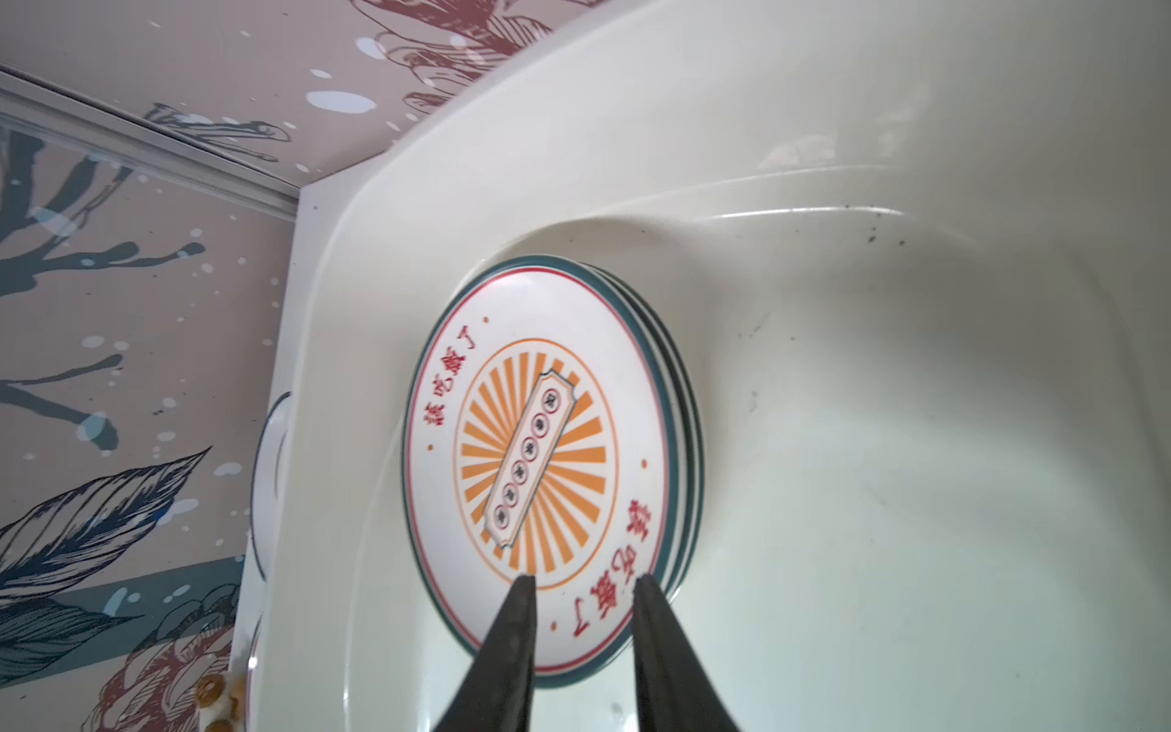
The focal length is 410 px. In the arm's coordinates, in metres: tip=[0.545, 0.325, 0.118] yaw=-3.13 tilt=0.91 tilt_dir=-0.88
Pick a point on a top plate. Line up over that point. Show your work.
Top plate: at (538, 456)
Spot straight below the gripper: (699, 541)
Error right in the picture ≈ -0.079 m
Error up in the picture ≈ 0.027 m
Picture right, in the arm's axes = (cos(yaw), sin(yaw)) = (cos(-3.13), sin(-3.13)) = (-1.000, -0.012)
Picture up, in the arm's axes = (-sin(yaw), cos(yaw)) = (0.012, -1.000)
Move = error right · picture right + error up · picture up = -0.079 · (-1.000, -0.012) + 0.027 · (0.012, -1.000) = (0.079, -0.026) m
New position = tip + move = (0.545, 0.325) + (0.079, -0.026) = (0.624, 0.299) m
Length of the move = √(0.079² + (-0.026)²) = 0.083 m
Lined up already (within 0.02 m)? 0.083 ≥ 0.02, so no
